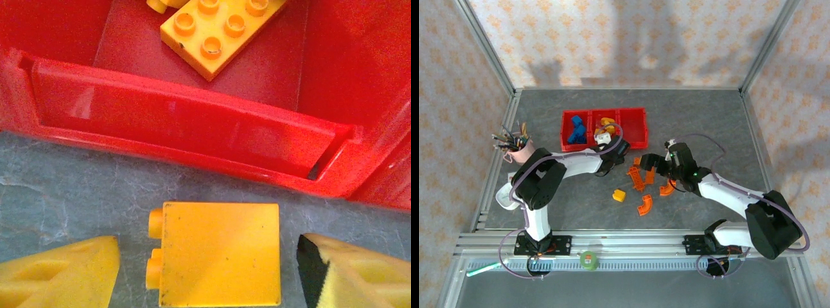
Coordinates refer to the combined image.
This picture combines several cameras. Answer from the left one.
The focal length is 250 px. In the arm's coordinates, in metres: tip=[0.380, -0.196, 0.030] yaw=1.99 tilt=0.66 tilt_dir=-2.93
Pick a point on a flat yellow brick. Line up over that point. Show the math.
Flat yellow brick: at (222, 29)
Where the gripper would land: (205, 247)
Offset right in the image ≈ 0.009 m
Offset up in the image ≈ 0.094 m
Image right, in the arm's axes = (cos(yaw), sin(yaw)) = (cos(1.99), sin(1.99)) = (-0.407, 0.913)
Image up, in the arm's axes = (-sin(yaw), cos(yaw)) = (-0.913, -0.407)
Move = offset right · image right + offset up · image up = 0.009 · (-0.407, 0.913) + 0.094 · (-0.913, -0.407) = (-0.089, -0.030) m
Target = tip + move = (0.380, -0.196) + (-0.089, -0.030) = (0.291, -0.226) m
Length of the move = √((-0.089)² + (-0.030)²) = 0.094 m
Lined up before moving (within 0.02 m)? 0.094 ≥ 0.02, so no
